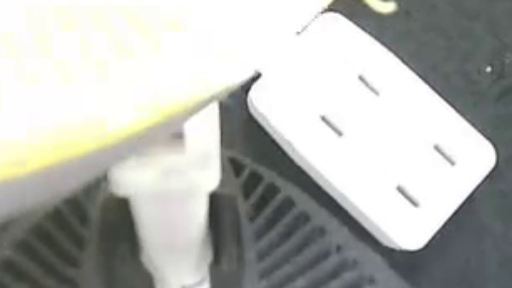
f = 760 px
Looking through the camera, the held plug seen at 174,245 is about 0.114 metres away.
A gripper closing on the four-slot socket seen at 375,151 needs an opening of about 0.031 metres.
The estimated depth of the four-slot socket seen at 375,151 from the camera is 0.156 metres.
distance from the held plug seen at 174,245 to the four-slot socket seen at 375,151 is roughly 0.058 metres
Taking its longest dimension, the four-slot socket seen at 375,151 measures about 0.046 metres.
